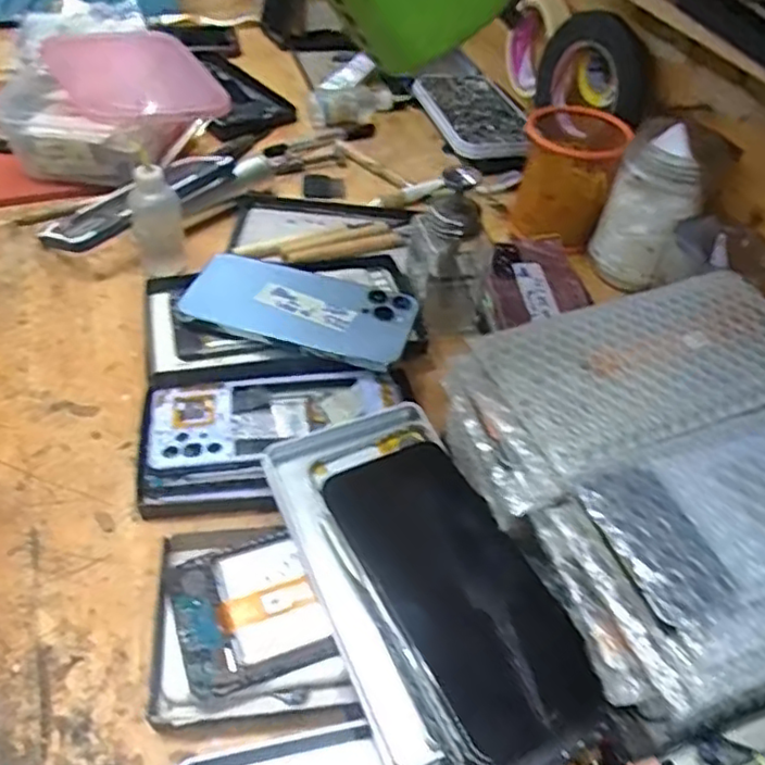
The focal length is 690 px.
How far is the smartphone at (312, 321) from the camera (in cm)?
49.4
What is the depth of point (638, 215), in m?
0.538
